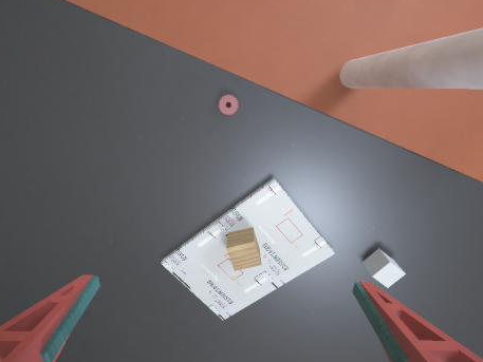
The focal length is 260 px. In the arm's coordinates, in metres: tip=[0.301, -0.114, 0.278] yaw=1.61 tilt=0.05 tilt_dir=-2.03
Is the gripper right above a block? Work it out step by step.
Block: at (243, 249)
Going straight down, the gripper lands at: (236, 148)
Error right in the image ~ 0.014 m
Error up in the image ~ -0.121 m
Image right, in the arm's axes = (cos(yaw), sin(yaw)) = (cos(1.61), sin(1.61)) = (-0.039, 0.999)
Image up, in the arm's axes = (-sin(yaw), cos(yaw)) = (-0.999, -0.039)
Move = error right * image right + error up * image up = 0.014 * (-0.039, 0.999) + (-0.121) * (-0.999, -0.039) = (0.120, 0.019) m
Target = tip + move = (0.301, -0.114) + (0.120, 0.019) = (0.421, -0.095) m
Distance to move = sqrt(0.120**2 + 0.019**2) = 0.121 m
Lined up (within 0.02 m)? 0.121 >= 0.02, so no
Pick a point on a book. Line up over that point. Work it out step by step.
Book: at (276, 242)
Going straight down, the gripper lands at: (236, 148)
Error right in the image ~ 0.063 m
Error up in the image ~ -0.132 m
Image right, in the arm's axes = (cos(yaw), sin(yaw)) = (cos(1.61), sin(1.61)) = (-0.039, 0.999)
Image up, in the arm's axes = (-sin(yaw), cos(yaw)) = (-0.999, -0.039)
Move = error right * image right + error up * image up = 0.063 * (-0.039, 0.999) + (-0.132) * (-0.999, -0.039) = (0.129, 0.068) m
Target = tip + move = (0.301, -0.114) + (0.129, 0.068) = (0.430, -0.046) m
Distance to move = sqrt(0.129**2 + 0.068**2) = 0.146 m
Lined up to begin with (within 0.02 m)? 0.146 >= 0.02, so no
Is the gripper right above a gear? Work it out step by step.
Gear: at (231, 101)
Going straight down, the gripper lands at: (236, 148)
Error right in the image ~ -0.008 m
Error up in the image ~ 0.058 m
Image right, in the arm's axes = (cos(yaw), sin(yaw)) = (cos(1.61), sin(1.61)) = (-0.039, 0.999)
Image up, in the arm's axes = (-sin(yaw), cos(yaw)) = (-0.999, -0.039)
Move = error right * image right + error up * image up = -0.008 * (-0.039, 0.999) + 0.058 * (-0.999, -0.039) = (-0.058, -0.010) m
Target = tip + move = (0.301, -0.114) + (-0.058, -0.010) = (0.243, -0.124) m
Distance to move = sqrt((-0.058)**2 + (-0.010)**2) = 0.059 m
Lined up (within 0.02 m)? 0.059 >= 0.02, so no
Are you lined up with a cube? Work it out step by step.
Cube: at (383, 268)
Going straight down, the gripper lands at: (236, 148)
Error right in the image ~ 0.207 m
Error up in the image ~ -0.152 m
Image right, in the arm's axes = (cos(yaw), sin(yaw)) = (cos(1.61), sin(1.61)) = (-0.039, 0.999)
Image up, in the arm's axes = (-sin(yaw), cos(yaw)) = (-0.999, -0.039)
Move = error right * image right + error up * image up = 0.207 * (-0.039, 0.999) + (-0.152) * (-0.999, -0.039) = (0.144, 0.213) m
Target = tip + move = (0.301, -0.114) + (0.144, 0.213) = (0.445, 0.099) m
Distance to move = sqrt(0.144**2 + 0.213**2) = 0.257 m
Lined up (within 0.02 m)? 0.257 >= 0.02, so no
